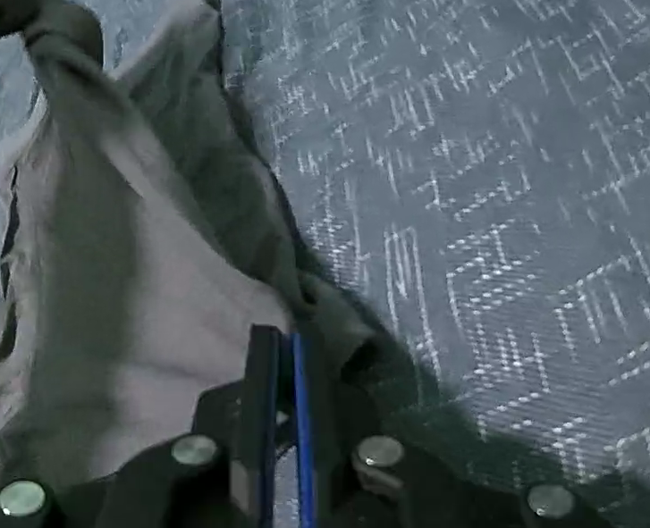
sensor-to-spot at <562, 445> distance:
9.6 centimetres
depth to the spot at <586, 493>:
8.9 centimetres
farther target (the spot at <464, 98>, the spot at <566, 410>):
The spot at <464, 98>
depth at the spot at <562, 225>:
11.4 centimetres
estimated 3D distance, the spot at <233, 335> to the spot at <586, 493>:
10.0 centimetres
the spot at <233, 335> depth from viewpoint:
15.1 centimetres
distance from the spot at <562, 225> to the spot at <464, 98>:
5.2 centimetres
